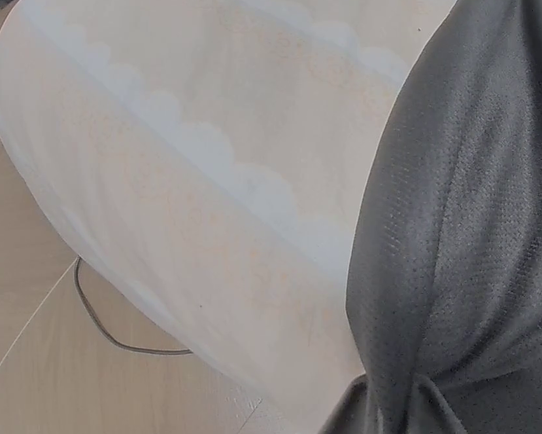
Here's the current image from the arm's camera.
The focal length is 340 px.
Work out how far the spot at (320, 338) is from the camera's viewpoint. 3.8 in from the camera.
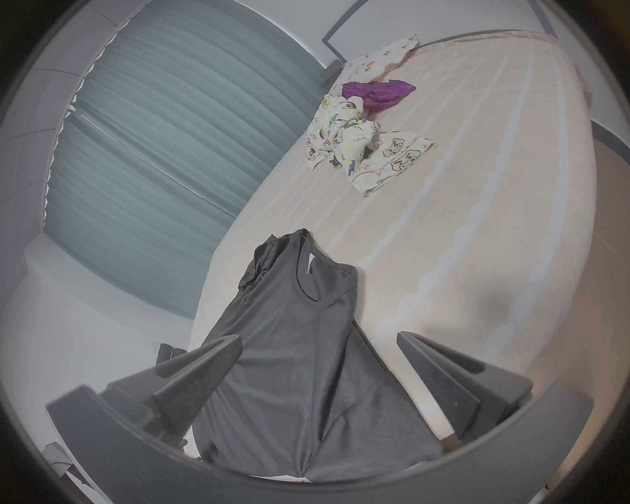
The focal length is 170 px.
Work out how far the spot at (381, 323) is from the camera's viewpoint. 6.0 in from the camera.
